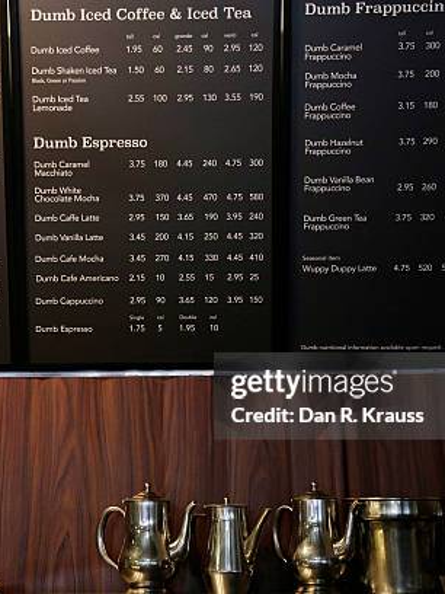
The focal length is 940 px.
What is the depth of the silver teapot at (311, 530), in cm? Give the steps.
Opposite edges: (313, 482), (313, 593)
Physical size ≈ 28.5 cm
Size in the image = 593 - 482 = 111 px
Distance = focal length * physical size / size in the image = 940 * 28.5 / 111 = 241.4 cm
